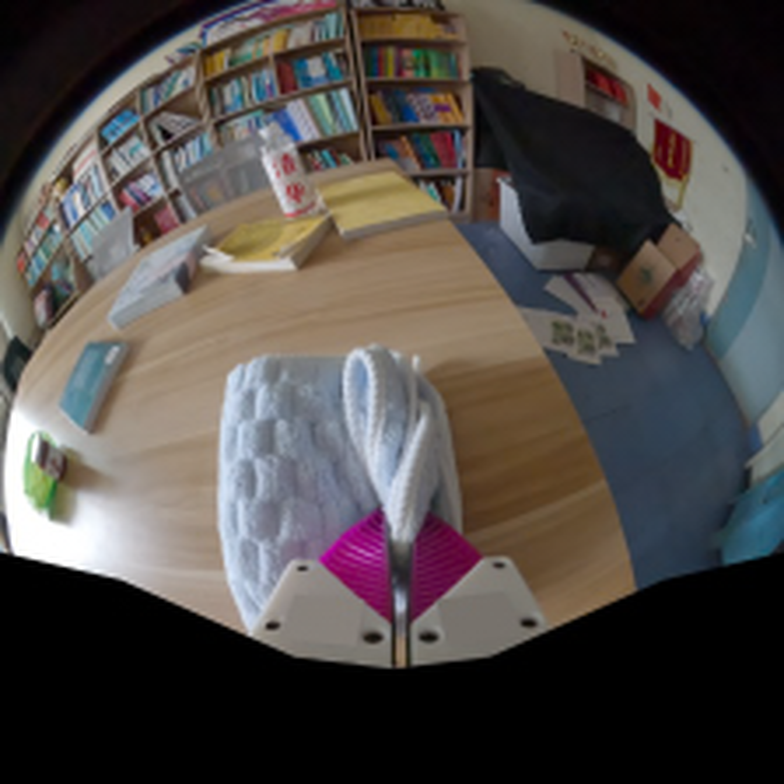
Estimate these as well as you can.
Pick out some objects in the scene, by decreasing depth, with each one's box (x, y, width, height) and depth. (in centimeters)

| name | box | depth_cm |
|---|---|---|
| white paper sheet | [546, 276, 49, 39] | 140.3 |
| cardboard box | [497, 178, 98, 92] | 138.0 |
| wooden bookshelf | [200, 4, 168, 157] | 134.6 |
| yellow book | [318, 172, 130, 66] | 47.0 |
| yellow book | [200, 214, 132, 59] | 41.8 |
| thick grey book | [108, 228, 102, 101] | 40.4 |
| white bottle | [259, 122, 59, 95] | 36.7 |

